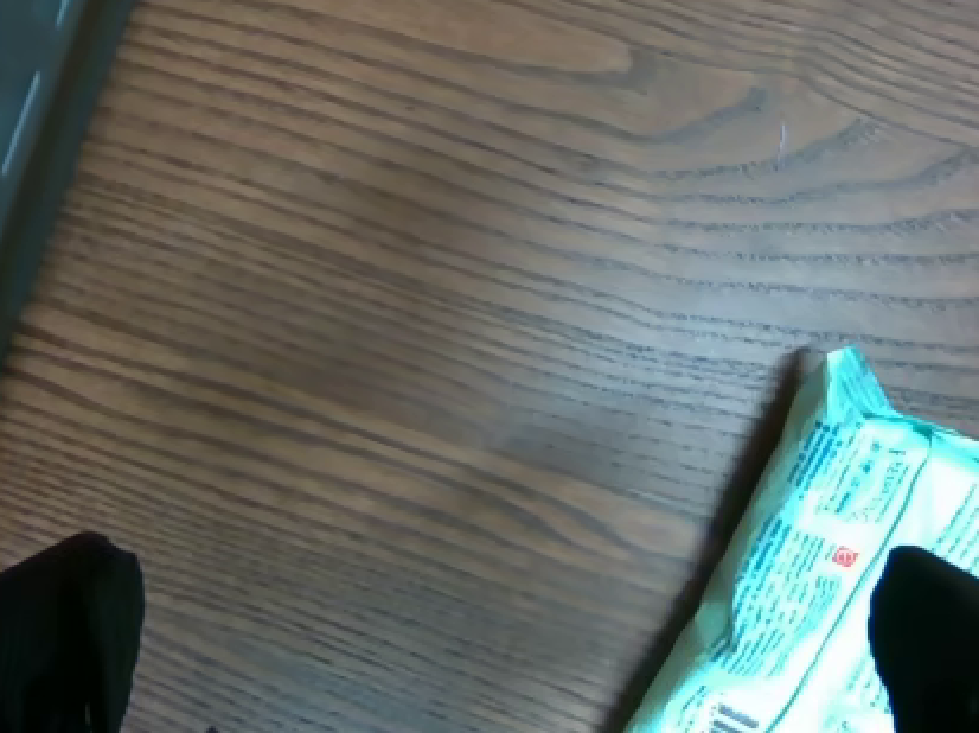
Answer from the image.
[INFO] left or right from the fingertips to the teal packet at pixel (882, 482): right
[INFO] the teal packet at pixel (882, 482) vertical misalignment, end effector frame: down 0.045 m
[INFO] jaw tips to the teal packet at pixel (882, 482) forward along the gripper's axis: 0.075 m
